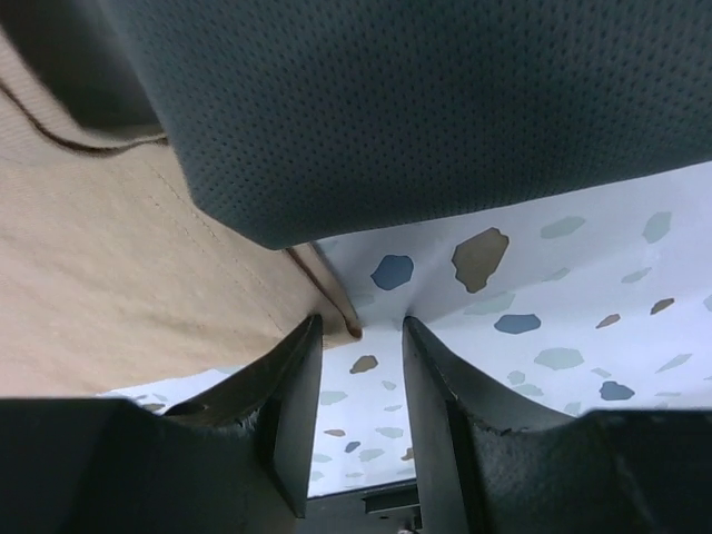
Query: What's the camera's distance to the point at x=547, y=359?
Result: 16.8 centimetres.
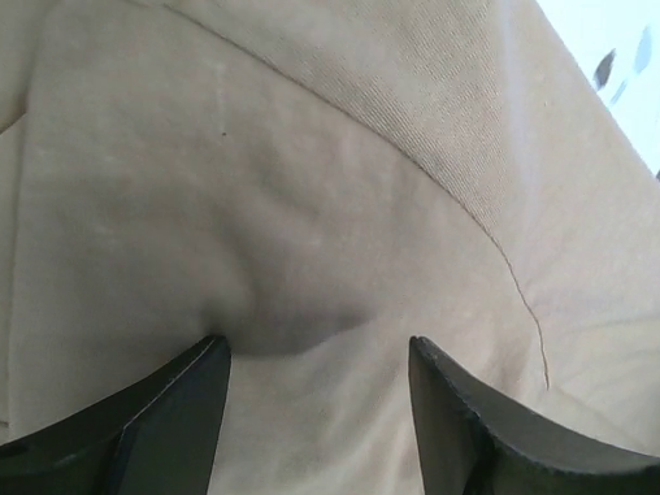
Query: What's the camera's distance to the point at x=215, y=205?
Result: 13.1 centimetres.
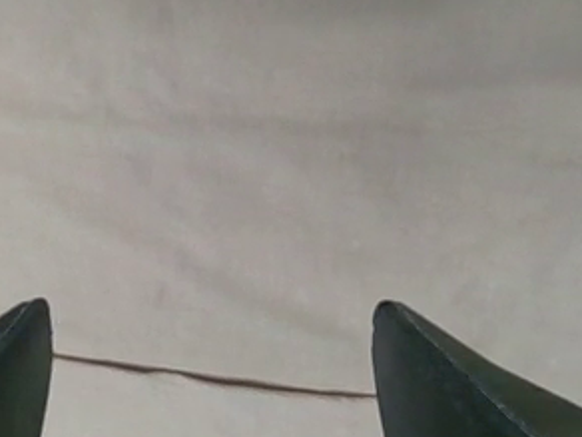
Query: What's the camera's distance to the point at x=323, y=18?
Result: 18.3 centimetres.
